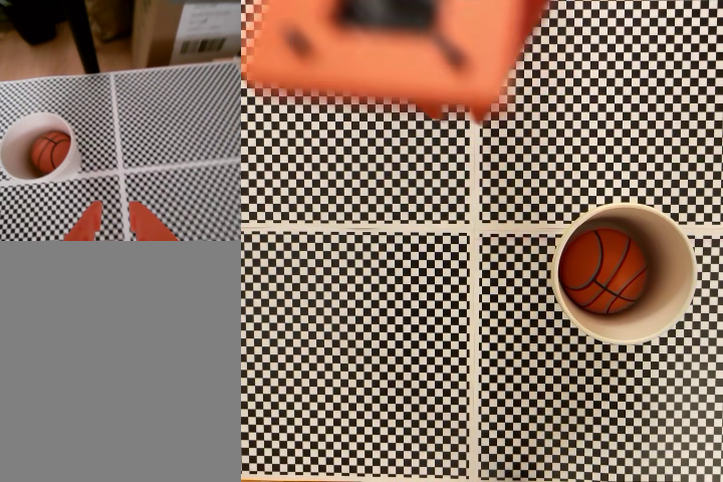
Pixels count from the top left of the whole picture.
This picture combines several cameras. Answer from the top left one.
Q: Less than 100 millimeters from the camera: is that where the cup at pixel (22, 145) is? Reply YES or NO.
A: NO
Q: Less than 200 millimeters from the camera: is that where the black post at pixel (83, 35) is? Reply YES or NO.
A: NO
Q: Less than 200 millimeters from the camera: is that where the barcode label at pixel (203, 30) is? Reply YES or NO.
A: NO
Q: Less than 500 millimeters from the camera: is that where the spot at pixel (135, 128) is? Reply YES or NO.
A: YES
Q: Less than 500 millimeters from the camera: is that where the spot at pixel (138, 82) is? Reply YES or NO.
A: YES
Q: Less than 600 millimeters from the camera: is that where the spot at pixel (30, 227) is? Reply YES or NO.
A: YES
